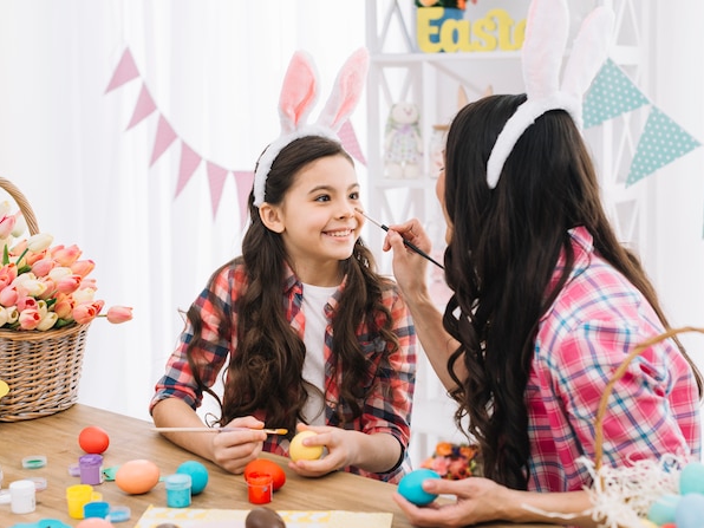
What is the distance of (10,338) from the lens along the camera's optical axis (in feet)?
5.51

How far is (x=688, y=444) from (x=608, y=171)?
1340mm

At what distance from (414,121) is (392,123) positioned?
0.06 m

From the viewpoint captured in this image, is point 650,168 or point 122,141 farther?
point 122,141

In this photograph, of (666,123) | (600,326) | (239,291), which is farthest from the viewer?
(666,123)

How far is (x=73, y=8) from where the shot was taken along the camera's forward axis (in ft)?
11.0

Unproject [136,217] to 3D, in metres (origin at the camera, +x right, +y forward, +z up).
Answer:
(-0.77, 3.47, 0.16)

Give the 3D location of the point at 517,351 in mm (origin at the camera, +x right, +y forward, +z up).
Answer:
(231, 1355, -122)

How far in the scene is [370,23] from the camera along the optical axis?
284 centimetres

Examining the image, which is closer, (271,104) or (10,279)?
(10,279)

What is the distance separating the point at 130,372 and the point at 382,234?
119cm

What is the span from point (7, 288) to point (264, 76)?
68.7 inches

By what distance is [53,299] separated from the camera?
1.73 m

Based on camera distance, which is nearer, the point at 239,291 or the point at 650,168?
the point at 239,291

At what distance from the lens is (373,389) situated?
73.9 inches

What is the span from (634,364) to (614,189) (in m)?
1.50

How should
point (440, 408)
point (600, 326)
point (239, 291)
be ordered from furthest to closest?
point (440, 408) > point (239, 291) > point (600, 326)

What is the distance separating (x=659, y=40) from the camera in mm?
2682

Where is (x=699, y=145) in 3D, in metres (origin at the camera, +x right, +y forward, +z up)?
(0.86, 2.40, 0.29)

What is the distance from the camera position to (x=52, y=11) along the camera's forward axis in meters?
3.33

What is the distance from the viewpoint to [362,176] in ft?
10.7

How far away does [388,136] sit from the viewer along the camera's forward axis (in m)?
2.89

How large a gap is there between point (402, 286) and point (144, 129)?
181 centimetres
